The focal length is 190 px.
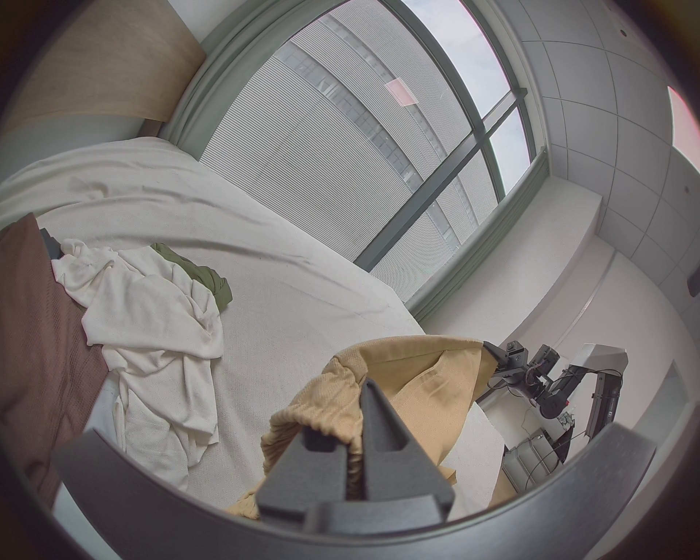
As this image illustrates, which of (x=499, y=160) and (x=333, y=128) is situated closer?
(x=333, y=128)

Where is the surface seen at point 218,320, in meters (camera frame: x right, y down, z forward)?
(-0.203, 0.063, 0.252)

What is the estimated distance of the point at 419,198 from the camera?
1353 mm

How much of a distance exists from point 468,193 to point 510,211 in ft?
2.140

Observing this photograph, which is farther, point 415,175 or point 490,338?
point 490,338

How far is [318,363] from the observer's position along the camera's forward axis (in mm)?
364

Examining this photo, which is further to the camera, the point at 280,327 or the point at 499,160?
the point at 499,160

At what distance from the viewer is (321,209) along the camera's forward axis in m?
1.203

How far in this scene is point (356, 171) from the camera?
45.26 inches

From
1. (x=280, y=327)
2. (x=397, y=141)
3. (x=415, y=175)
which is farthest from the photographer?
(x=415, y=175)

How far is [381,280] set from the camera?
1.640m

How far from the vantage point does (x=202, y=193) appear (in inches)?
19.95

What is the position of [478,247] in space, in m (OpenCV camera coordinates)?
(1.307, -0.332, 1.672)

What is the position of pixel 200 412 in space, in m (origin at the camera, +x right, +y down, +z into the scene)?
(-0.154, 0.137, 0.136)

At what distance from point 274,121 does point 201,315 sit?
3.659ft

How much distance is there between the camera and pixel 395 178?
4.185ft

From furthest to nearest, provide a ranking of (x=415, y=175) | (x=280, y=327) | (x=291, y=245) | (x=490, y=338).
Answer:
(x=490, y=338)
(x=415, y=175)
(x=291, y=245)
(x=280, y=327)

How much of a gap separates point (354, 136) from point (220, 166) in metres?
0.819

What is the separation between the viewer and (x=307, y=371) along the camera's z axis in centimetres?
32.6

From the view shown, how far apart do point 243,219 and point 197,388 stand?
0.610 m

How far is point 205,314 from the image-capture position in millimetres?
213

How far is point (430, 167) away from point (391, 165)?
37.3cm

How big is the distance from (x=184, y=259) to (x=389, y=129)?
4.487ft
